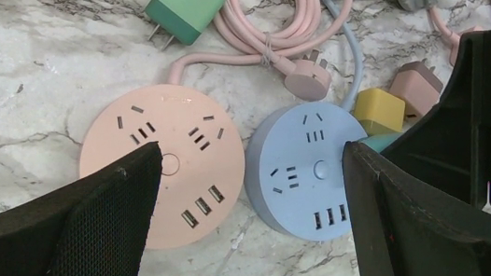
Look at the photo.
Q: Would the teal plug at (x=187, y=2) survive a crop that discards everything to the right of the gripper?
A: yes
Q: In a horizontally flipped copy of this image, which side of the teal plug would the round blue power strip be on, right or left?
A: left
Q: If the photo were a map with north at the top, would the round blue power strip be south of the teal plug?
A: yes
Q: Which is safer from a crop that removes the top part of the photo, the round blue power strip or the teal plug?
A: the round blue power strip
